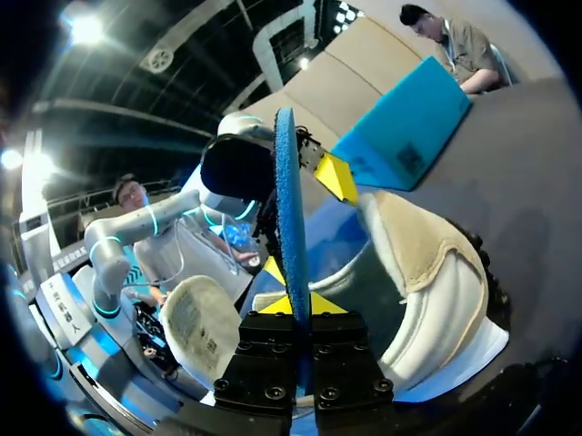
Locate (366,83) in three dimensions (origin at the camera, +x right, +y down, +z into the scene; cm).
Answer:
(76.3, -170.4, 177.5)

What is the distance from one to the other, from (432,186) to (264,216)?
243 millimetres

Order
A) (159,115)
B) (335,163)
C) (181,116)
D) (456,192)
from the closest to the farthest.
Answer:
(335,163) < (456,192) < (159,115) < (181,116)

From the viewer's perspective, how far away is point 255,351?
0.07 metres

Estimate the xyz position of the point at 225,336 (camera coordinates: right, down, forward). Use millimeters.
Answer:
(-55, 79, 109)

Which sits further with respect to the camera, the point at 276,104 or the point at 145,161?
the point at 145,161

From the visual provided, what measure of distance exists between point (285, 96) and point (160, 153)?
433.6 centimetres

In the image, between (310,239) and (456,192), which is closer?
(456,192)

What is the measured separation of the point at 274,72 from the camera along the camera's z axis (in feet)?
13.86

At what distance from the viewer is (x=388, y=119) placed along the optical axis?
256 mm

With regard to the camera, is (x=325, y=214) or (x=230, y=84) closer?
(x=325, y=214)

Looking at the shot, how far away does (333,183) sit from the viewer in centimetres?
12.9

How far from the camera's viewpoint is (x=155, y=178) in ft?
15.10

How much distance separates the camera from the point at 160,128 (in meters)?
3.42

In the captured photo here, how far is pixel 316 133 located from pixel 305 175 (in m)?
0.54

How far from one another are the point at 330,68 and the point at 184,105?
3900 mm

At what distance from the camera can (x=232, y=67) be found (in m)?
3.40

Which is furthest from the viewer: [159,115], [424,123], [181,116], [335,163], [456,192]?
[181,116]

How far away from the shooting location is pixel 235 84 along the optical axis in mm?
4010

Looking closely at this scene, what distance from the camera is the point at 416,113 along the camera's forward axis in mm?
251

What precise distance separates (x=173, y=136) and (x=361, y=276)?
5.84 m

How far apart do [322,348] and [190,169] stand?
649.5 centimetres

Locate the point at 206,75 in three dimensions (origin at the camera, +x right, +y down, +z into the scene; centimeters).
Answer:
(-233.0, -354.5, 312.3)
